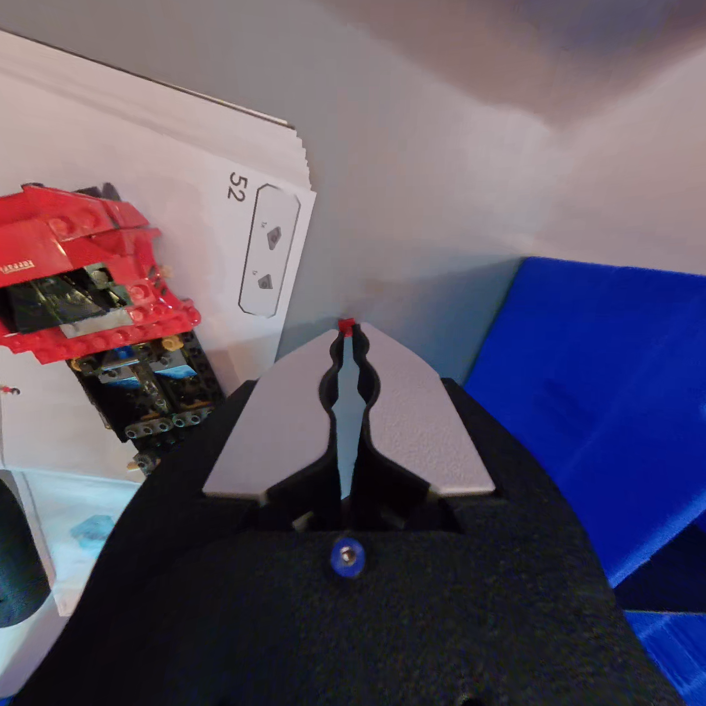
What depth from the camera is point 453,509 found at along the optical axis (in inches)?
2.37

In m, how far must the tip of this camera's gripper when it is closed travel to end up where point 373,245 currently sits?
0.04

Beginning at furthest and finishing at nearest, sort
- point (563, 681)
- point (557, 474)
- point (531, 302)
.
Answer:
point (531, 302) → point (557, 474) → point (563, 681)

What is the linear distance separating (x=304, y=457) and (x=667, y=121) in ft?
0.60

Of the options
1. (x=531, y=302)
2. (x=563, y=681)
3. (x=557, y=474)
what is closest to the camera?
(x=563, y=681)

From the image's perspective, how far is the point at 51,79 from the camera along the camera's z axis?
0.10 metres

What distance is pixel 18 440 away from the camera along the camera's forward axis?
0.503 feet

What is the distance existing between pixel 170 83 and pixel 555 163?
145mm

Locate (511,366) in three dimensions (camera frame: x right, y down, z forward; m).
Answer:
(0.069, 0.006, 0.128)

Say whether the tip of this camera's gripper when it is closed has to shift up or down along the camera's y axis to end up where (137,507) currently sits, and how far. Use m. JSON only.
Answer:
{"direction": "down", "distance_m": 0.041}

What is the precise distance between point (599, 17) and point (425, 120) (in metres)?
0.06

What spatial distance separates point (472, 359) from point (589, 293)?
0.232 ft

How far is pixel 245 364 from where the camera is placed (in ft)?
0.49

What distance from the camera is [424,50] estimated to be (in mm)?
101

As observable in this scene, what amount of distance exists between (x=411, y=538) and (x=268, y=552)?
2.5 centimetres

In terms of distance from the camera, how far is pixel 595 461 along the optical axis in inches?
3.18

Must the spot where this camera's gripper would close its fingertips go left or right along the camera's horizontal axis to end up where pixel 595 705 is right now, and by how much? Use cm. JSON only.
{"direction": "right", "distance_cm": 3.1}

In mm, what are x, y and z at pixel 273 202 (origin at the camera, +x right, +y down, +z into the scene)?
(-32, -60, 118)

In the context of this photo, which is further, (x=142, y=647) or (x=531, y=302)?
(x=531, y=302)

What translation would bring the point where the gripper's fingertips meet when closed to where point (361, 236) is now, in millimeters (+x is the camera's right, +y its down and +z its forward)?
(5, -40, -16)

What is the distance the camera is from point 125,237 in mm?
97

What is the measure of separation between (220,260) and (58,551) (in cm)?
24.7

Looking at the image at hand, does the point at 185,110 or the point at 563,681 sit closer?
the point at 563,681

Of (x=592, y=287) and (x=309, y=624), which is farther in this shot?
(x=592, y=287)

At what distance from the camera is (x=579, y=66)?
10.6cm

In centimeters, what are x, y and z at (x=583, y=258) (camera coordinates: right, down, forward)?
(10.9, -4.5, 14.0)

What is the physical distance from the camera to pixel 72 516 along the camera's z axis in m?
0.19
